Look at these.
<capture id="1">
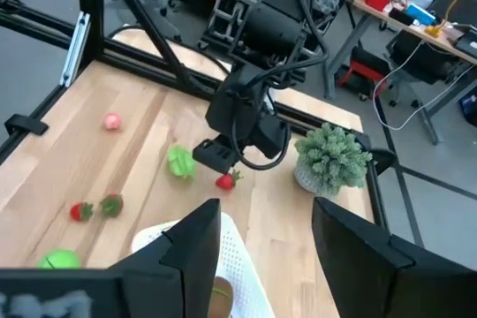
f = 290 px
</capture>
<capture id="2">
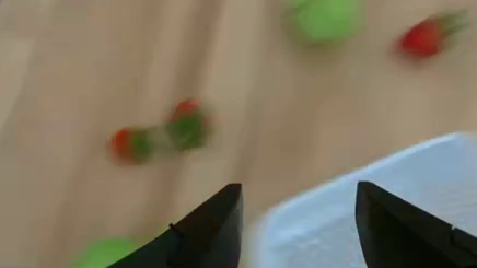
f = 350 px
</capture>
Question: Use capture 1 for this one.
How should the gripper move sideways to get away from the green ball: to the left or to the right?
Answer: Right

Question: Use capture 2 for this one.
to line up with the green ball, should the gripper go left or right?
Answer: Left

